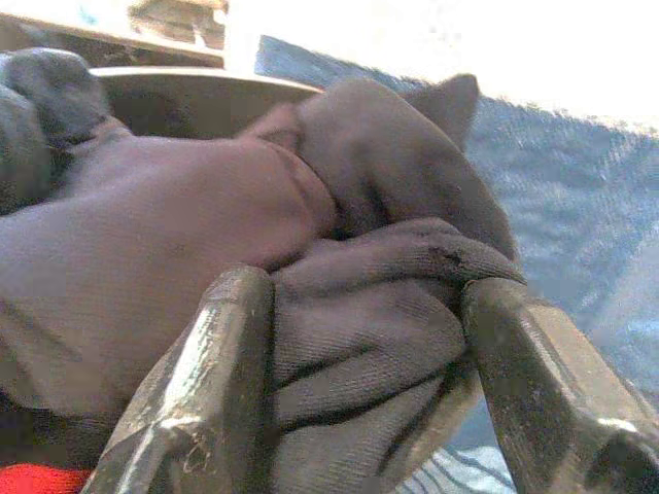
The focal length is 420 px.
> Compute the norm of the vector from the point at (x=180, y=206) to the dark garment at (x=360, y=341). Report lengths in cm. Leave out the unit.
6.0
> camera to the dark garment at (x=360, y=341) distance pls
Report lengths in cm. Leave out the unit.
8.8
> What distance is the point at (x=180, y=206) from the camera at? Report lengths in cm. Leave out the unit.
11.0
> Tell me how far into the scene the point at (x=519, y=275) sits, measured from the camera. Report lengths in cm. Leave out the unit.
9.4
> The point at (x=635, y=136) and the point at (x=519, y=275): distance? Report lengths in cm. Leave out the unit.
20.0
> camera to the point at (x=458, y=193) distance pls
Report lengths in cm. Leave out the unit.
12.3
